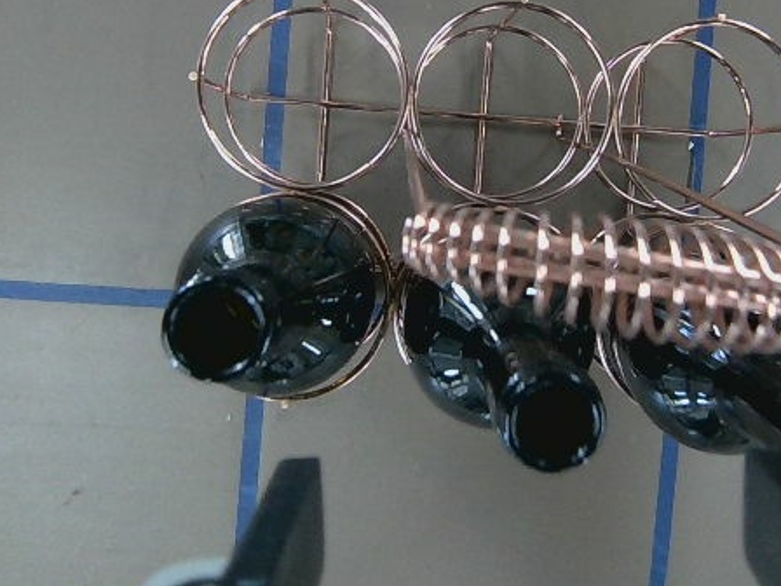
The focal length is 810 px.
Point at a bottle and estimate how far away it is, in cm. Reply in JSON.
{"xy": [239, 304], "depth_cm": 19.1}
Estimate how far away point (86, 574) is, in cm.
43.8
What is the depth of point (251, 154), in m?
0.439
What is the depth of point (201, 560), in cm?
44.3
